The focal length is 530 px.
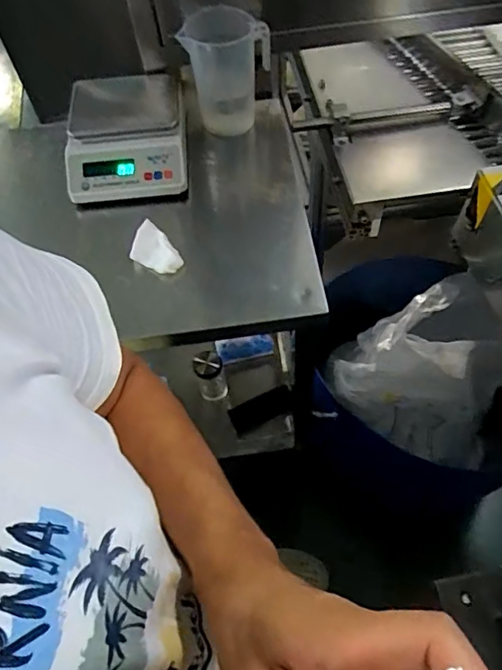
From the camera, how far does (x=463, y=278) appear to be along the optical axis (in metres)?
1.127

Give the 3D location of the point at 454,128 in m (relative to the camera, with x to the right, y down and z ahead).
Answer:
(0.382, -0.388, 0.977)

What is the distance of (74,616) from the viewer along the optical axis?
242 millimetres

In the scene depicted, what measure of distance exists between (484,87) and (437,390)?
1.884 feet

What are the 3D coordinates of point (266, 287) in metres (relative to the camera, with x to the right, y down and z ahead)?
(0.024, -0.071, 0.792)

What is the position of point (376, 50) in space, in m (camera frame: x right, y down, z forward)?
(0.261, -0.589, 1.084)

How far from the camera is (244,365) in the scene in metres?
1.331

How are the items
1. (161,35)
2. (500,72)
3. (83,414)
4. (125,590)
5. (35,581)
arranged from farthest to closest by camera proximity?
(500,72) > (161,35) > (83,414) > (125,590) > (35,581)

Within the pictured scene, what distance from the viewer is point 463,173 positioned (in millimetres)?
947

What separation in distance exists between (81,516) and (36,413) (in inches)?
2.18

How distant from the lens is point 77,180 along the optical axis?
0.871 meters

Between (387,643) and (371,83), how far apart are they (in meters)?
1.112

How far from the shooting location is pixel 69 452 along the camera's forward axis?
0.278 m

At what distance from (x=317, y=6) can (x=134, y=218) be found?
0.599 metres

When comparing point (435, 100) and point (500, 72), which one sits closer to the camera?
point (435, 100)

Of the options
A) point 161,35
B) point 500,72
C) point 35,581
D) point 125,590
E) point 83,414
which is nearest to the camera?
point 35,581

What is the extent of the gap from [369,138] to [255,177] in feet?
0.800

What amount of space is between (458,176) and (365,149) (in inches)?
7.16

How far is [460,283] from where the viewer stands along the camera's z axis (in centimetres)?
113.2

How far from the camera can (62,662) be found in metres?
0.234

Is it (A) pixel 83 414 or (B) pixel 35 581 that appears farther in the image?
(A) pixel 83 414

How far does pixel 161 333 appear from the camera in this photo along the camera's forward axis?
0.771 meters

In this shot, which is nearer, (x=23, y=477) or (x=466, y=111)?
(x=23, y=477)
